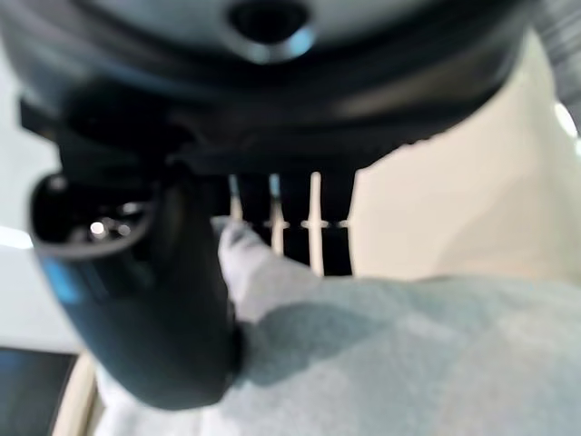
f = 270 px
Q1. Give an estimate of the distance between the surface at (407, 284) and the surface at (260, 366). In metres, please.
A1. 0.073m

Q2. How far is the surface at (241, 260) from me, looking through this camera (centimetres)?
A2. 11.7cm

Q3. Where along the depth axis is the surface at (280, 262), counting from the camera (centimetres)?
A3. 11.6cm

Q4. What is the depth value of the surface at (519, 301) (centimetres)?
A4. 11.4cm

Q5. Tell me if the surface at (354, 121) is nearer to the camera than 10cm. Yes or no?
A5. yes

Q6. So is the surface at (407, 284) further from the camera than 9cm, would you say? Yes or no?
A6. yes

